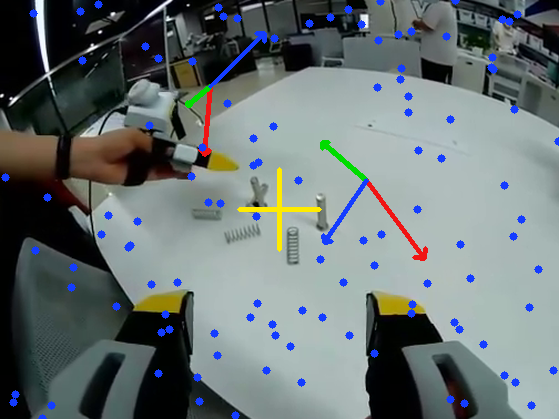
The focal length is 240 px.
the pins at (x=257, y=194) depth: 350 millimeters
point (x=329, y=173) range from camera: 410 millimeters
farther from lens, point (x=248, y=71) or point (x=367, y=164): Point (x=248, y=71)
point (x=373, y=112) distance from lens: 569 millimeters
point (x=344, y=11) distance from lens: 3847 millimeters
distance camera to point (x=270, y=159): 474 millimeters
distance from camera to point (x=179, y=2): 3678 millimeters
